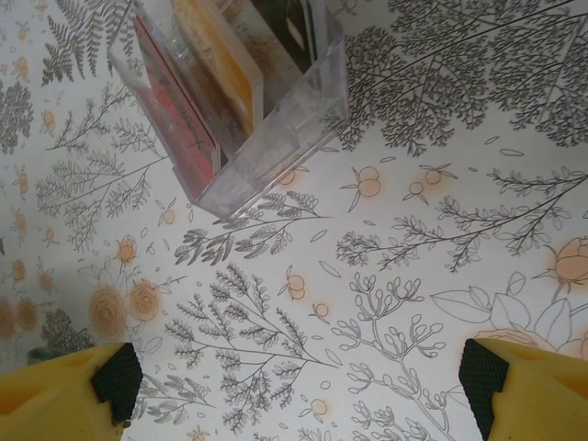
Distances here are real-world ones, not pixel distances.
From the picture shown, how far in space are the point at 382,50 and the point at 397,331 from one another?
13.9 centimetres

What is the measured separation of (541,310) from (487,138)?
7.7 centimetres

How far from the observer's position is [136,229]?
9.86 inches

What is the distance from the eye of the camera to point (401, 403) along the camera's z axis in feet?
0.58

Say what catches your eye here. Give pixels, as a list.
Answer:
- clear plastic box (276,119)

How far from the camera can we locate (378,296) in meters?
0.18

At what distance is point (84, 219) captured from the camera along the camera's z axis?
273mm

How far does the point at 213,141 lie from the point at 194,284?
107 millimetres

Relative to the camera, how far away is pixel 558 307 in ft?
0.49

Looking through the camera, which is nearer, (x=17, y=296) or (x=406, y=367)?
(x=406, y=367)

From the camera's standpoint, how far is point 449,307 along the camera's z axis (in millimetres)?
167

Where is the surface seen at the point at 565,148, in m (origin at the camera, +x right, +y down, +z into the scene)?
(0.110, -0.029, 0.145)

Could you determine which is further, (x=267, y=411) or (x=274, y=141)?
(x=267, y=411)

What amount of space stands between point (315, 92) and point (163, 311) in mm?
182

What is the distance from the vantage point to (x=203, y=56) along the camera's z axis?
0.17 meters

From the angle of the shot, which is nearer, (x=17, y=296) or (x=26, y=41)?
(x=26, y=41)

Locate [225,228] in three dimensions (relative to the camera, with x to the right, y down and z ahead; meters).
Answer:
(-0.043, 0.005, 0.218)

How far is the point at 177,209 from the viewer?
0.767 feet
